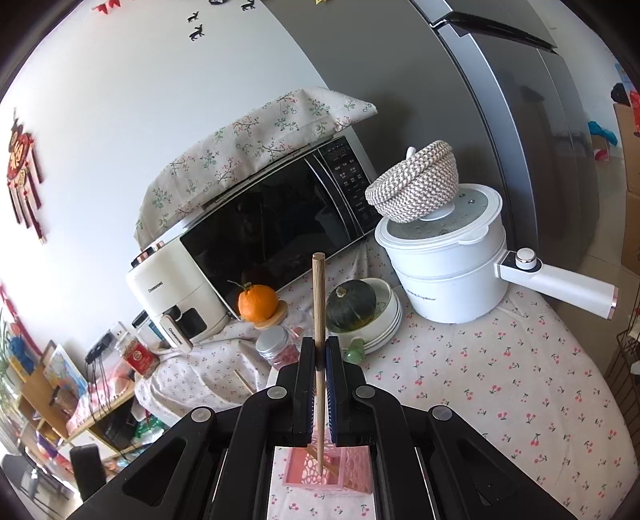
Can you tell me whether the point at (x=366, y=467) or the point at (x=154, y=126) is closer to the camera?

point at (x=366, y=467)

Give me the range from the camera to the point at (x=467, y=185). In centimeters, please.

38.7

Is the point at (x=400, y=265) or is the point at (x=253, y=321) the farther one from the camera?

point at (x=253, y=321)

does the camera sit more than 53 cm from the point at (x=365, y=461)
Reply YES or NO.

NO

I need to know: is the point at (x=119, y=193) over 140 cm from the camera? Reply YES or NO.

NO

